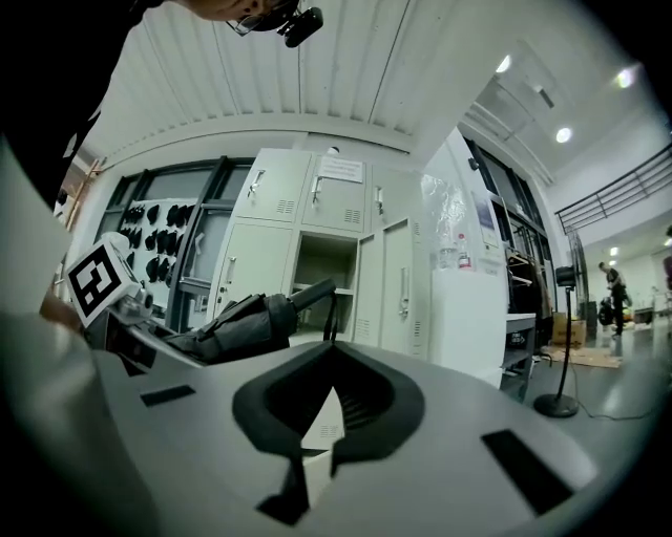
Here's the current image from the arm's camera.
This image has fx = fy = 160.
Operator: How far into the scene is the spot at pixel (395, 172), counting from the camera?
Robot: ~76.4 centimeters
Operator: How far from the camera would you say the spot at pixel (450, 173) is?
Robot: ~151.1 centimeters
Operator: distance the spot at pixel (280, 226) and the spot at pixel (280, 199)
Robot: ~13.2 centimeters
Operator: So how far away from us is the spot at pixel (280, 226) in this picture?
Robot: ~61.9 centimeters
